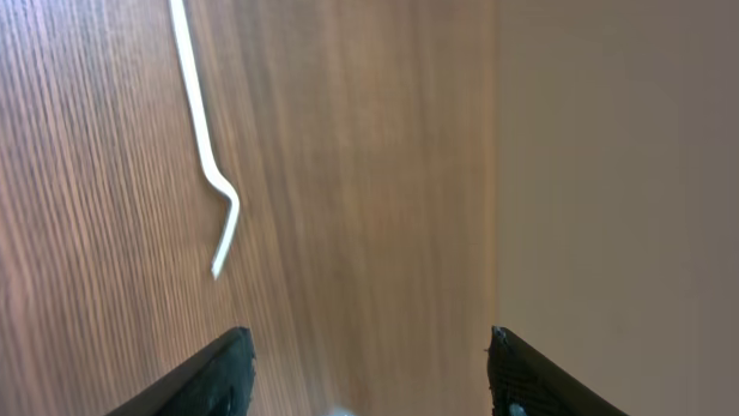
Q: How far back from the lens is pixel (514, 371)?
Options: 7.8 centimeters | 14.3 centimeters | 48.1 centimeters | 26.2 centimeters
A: 7.8 centimeters
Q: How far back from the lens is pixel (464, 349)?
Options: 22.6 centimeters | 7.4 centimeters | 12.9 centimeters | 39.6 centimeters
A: 39.6 centimeters
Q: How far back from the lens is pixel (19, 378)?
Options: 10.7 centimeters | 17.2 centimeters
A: 17.2 centimeters
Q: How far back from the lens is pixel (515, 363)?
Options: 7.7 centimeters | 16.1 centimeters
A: 7.7 centimeters
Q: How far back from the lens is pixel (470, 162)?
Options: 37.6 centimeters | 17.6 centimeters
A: 37.6 centimeters
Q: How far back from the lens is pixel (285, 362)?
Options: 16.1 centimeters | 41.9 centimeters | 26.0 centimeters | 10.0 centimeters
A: 26.0 centimeters
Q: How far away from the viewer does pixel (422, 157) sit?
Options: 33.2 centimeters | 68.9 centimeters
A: 33.2 centimeters
